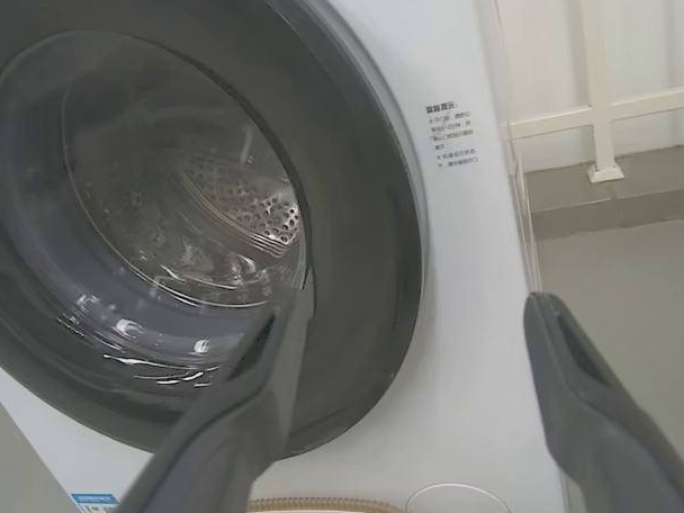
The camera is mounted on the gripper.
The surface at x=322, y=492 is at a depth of 22.8 inches.
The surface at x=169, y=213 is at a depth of 20.4 inches.
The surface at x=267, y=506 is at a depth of 23.1 inches.
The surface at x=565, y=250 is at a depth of 42.4 inches.
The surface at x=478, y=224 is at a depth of 15.5 inches.
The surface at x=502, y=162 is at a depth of 14.6 inches.
